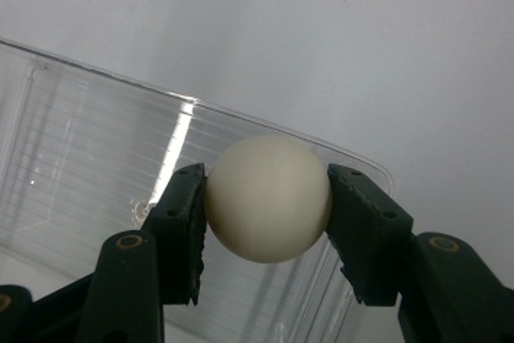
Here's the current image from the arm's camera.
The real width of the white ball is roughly 3.4 centimeters.
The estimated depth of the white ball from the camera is 7.9 centimeters.
